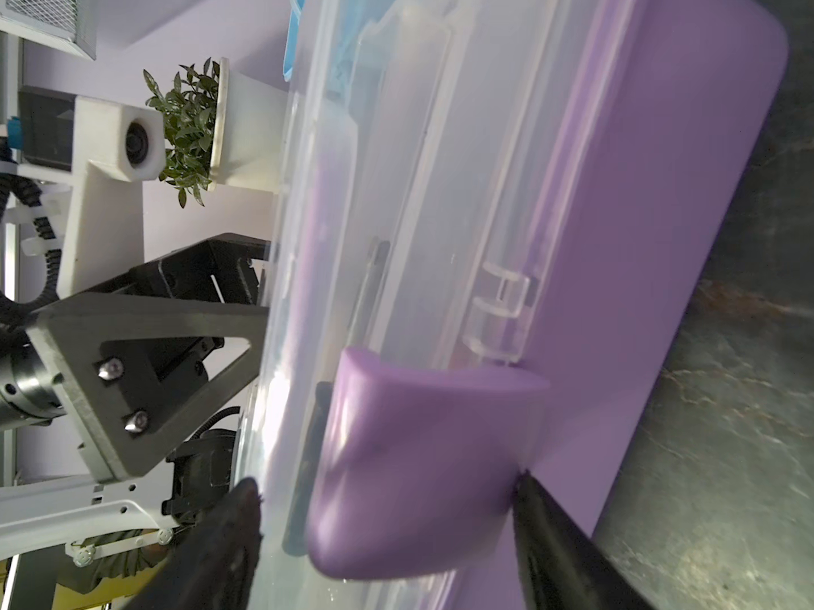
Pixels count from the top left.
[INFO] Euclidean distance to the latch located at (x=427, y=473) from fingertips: 2.1 cm
